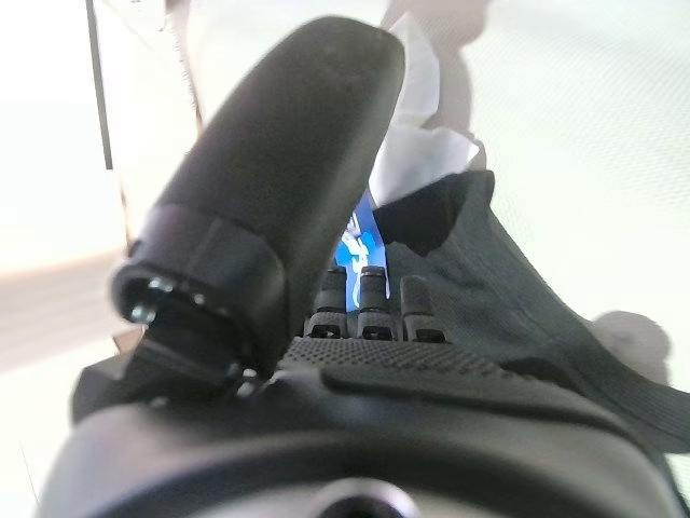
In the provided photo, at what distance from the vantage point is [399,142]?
26.1 cm

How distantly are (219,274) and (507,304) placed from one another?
0.23 meters

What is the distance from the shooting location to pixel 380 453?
0.140 ft

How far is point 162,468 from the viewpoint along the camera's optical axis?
0.04 m

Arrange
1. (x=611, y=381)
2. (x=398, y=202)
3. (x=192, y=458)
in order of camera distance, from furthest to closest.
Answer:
(x=398, y=202), (x=611, y=381), (x=192, y=458)

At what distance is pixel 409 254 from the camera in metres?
0.26

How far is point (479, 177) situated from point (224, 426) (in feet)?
0.79

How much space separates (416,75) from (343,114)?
0.876 feet

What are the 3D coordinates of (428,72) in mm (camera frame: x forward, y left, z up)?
(279, -94, 155)

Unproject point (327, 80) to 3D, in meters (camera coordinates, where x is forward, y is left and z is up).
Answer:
(0.062, -0.002, 0.033)

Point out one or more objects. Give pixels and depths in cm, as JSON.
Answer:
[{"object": "blue tag", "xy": [361, 243], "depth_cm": 28.1}, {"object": "black garment", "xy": [507, 292], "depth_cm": 22.1}]

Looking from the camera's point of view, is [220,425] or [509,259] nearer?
[220,425]

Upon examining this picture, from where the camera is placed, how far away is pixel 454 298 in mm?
238

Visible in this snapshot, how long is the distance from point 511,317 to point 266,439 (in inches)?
8.75

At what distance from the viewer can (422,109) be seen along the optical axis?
279 mm

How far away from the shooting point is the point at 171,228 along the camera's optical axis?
45 millimetres

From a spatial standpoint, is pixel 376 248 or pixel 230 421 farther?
pixel 376 248

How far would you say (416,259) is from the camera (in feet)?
0.83
